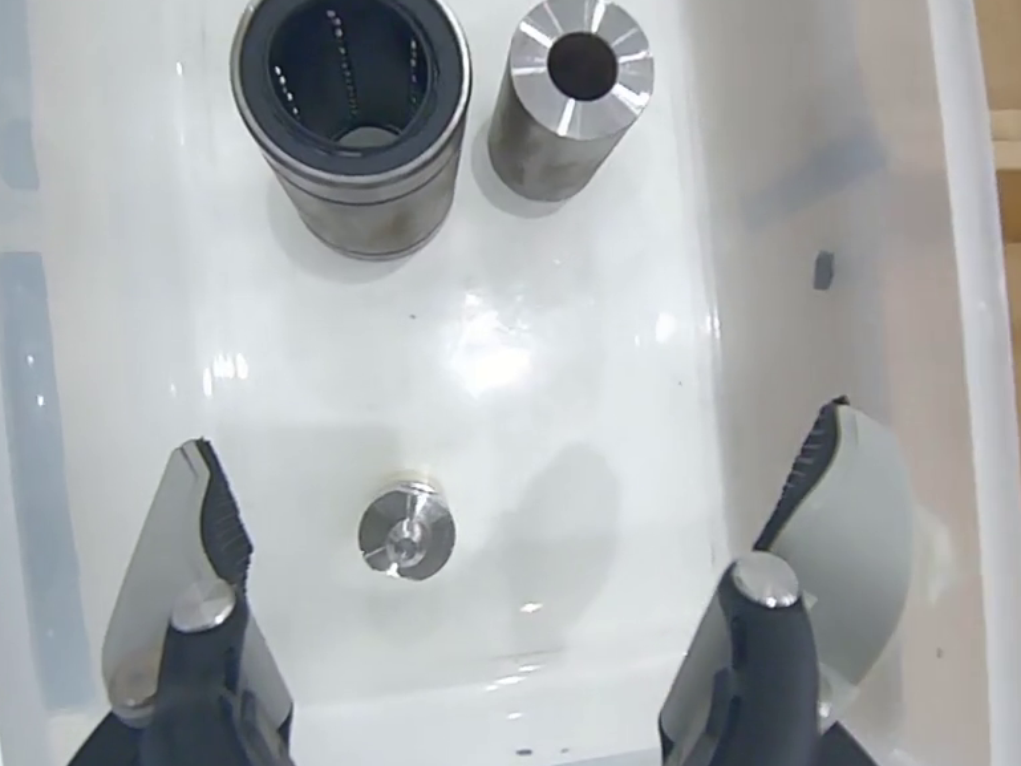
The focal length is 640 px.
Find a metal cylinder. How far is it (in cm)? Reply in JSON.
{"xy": [582, 69], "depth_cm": 16.6}
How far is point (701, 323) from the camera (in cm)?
21.9
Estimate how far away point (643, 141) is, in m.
0.215
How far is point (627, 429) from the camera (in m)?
0.217
